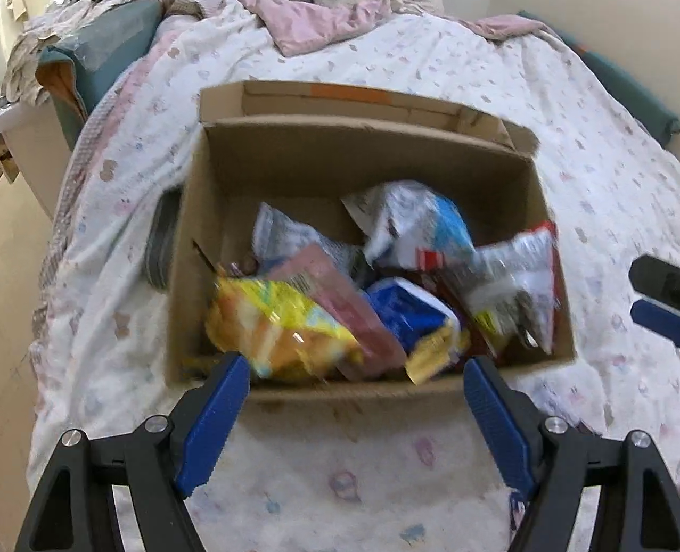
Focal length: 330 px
### Compare the depth of the surface at column 227, row 416 and the surface at column 578, row 395. Which is farther?
The surface at column 578, row 395.

### Give me the depth of the surface at column 280, row 148.
Approximately 24.0 centimeters.

### Okay, the surface at column 346, row 147 versus the surface at column 470, row 4: which one's closer to the camera?
The surface at column 346, row 147.

### Of the surface at column 409, row 372 and the surface at column 146, row 329, which one is farther from the camera?
The surface at column 146, row 329.

